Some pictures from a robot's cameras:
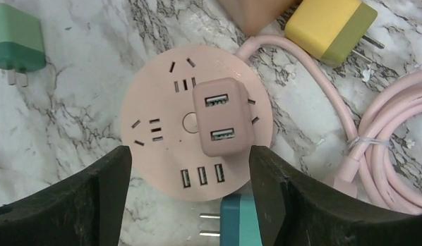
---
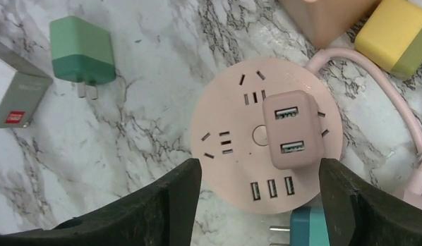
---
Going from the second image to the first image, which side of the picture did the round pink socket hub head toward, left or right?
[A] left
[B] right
[A]
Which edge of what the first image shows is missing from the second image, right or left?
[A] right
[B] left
[A]
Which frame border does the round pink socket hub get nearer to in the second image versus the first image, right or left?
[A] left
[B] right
[B]
